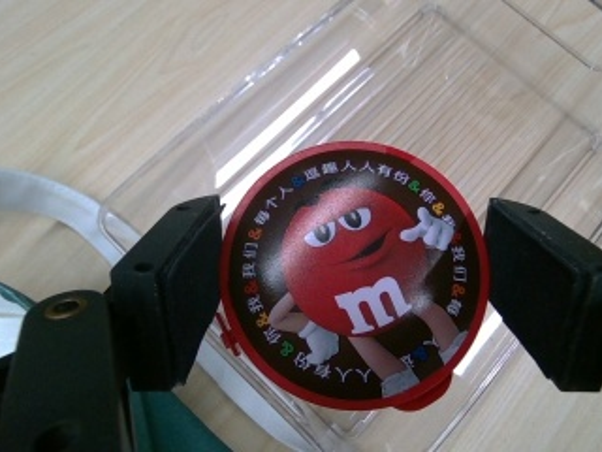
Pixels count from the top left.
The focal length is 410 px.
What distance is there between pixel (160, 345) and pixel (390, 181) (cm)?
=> 5.8
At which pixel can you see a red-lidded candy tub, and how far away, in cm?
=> (354, 287), 8.8 centimetres
